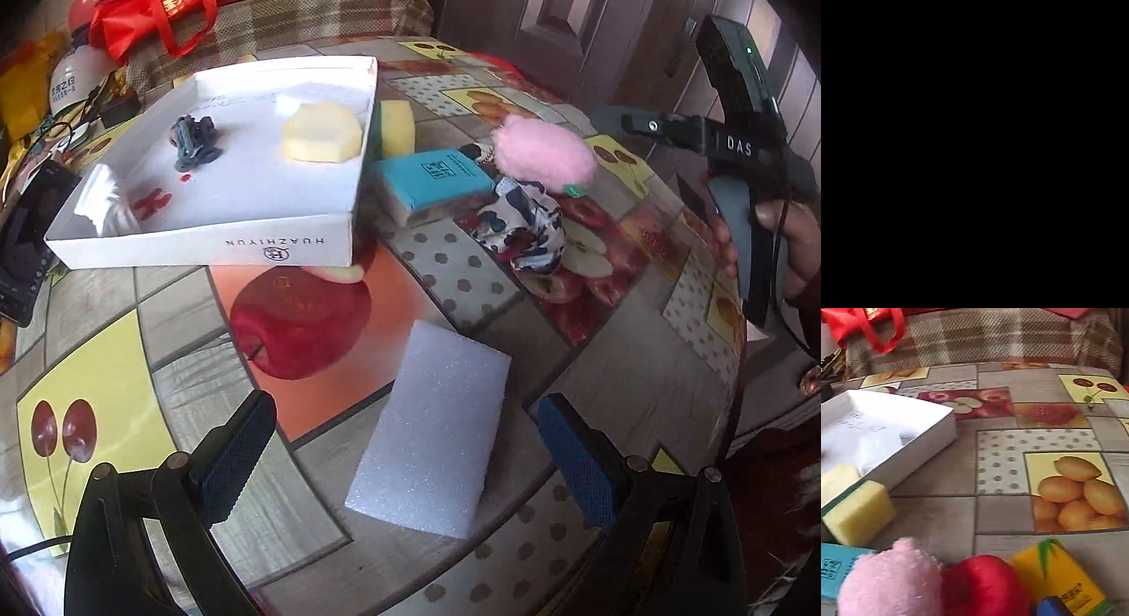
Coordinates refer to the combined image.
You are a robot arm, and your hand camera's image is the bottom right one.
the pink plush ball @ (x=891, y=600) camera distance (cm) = 11.7
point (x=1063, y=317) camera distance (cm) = 58.0
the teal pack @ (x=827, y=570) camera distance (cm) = 18.2
